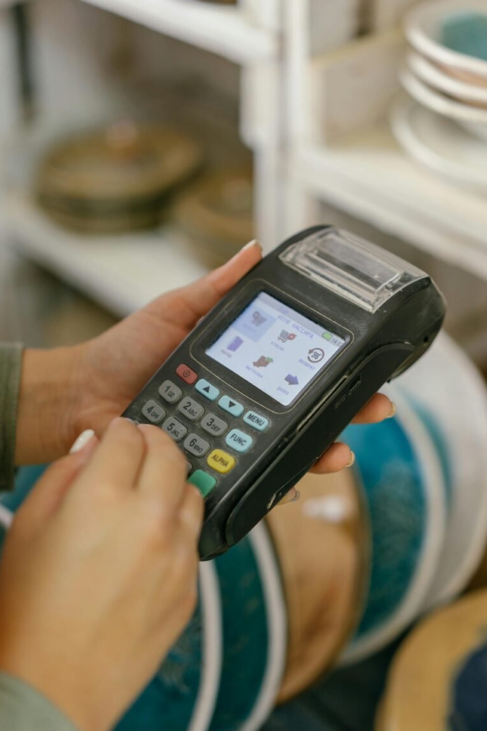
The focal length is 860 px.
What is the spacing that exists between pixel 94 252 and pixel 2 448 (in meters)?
0.61

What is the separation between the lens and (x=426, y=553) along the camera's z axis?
88 cm

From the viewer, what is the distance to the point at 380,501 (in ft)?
2.90

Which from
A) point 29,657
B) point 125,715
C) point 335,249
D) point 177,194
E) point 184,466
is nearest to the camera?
point 29,657

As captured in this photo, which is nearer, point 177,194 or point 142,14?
point 142,14

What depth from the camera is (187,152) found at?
1226 millimetres

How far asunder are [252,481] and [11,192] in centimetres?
95

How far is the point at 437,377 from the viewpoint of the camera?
0.91 m

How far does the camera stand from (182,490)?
41cm

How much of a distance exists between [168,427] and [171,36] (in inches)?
39.5

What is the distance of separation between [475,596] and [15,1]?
967 millimetres

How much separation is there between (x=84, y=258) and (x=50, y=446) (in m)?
0.59

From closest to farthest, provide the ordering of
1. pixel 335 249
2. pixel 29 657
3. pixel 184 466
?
1. pixel 29 657
2. pixel 184 466
3. pixel 335 249

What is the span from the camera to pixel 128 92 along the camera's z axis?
1348 millimetres

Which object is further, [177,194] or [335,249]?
[177,194]

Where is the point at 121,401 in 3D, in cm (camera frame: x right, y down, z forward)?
(-9, 3, 62)

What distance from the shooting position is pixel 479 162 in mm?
776

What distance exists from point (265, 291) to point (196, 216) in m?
0.58

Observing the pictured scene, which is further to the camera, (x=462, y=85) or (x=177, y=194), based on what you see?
(x=177, y=194)

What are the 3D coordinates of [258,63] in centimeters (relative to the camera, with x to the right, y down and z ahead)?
(2, -30, 86)

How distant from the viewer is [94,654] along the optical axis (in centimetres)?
36

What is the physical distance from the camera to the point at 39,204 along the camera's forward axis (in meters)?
1.25

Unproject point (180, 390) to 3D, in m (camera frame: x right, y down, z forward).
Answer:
(-0.04, 0.02, 0.52)
